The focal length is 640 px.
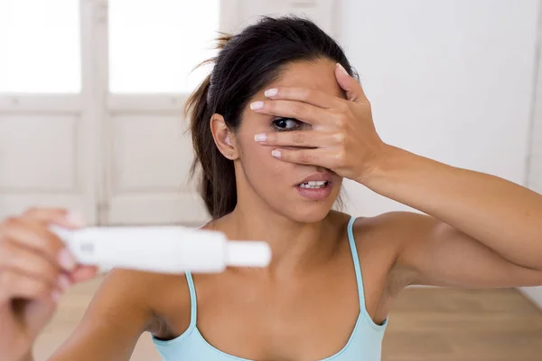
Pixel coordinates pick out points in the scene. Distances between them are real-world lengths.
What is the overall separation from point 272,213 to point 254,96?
0.20 meters

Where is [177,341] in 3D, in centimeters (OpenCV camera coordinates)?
(-15, 26, 104)

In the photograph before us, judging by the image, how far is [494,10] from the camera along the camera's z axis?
122 inches

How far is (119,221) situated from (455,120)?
187cm

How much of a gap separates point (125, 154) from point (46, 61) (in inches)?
25.7

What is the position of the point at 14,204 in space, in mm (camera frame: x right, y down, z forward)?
(-1411, 129, 3551)

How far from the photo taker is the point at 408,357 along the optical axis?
2408 millimetres

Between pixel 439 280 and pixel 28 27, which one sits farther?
pixel 28 27

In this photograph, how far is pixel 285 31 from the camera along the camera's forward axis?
1106 millimetres

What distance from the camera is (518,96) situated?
10.3 ft

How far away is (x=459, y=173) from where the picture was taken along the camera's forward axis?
0.97 meters

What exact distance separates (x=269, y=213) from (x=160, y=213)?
101 inches

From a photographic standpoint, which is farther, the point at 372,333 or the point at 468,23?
the point at 468,23

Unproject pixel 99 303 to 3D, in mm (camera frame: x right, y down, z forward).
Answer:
(-251, 180, 944)

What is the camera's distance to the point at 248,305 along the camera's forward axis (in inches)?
43.1

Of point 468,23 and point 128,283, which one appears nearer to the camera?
point 128,283

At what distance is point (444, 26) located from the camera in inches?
124

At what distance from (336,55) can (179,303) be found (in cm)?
49

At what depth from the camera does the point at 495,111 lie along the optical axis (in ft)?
10.4

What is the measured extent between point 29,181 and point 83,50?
0.79m

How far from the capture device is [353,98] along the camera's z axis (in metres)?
1.00
